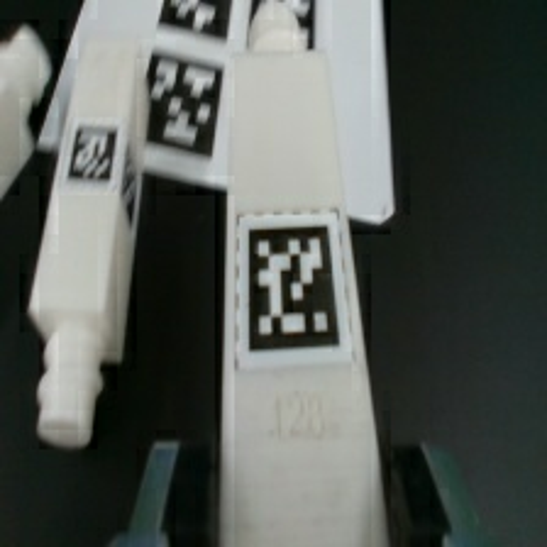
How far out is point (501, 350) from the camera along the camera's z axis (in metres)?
0.210

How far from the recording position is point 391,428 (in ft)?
0.626

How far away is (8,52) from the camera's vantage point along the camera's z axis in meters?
0.208

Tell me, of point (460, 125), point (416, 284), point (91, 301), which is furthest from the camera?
point (460, 125)

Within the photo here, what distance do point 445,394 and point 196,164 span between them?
6.12 inches

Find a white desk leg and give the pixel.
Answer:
(299, 269)

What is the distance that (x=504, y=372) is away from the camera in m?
0.206

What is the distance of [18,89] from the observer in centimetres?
20.7

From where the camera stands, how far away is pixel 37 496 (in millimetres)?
167

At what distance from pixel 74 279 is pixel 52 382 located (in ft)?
0.082

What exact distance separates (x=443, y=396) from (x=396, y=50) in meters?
0.151

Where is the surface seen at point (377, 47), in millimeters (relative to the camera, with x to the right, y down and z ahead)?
(72, -90, 280)

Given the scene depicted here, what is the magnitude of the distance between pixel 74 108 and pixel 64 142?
0.044 feet

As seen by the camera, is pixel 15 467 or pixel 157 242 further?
pixel 157 242

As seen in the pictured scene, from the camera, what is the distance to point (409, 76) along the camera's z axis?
10.74 inches

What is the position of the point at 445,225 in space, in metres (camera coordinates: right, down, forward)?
(0.101, -0.015, 0.233)

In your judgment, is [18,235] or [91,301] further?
[18,235]

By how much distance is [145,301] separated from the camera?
0.200 meters
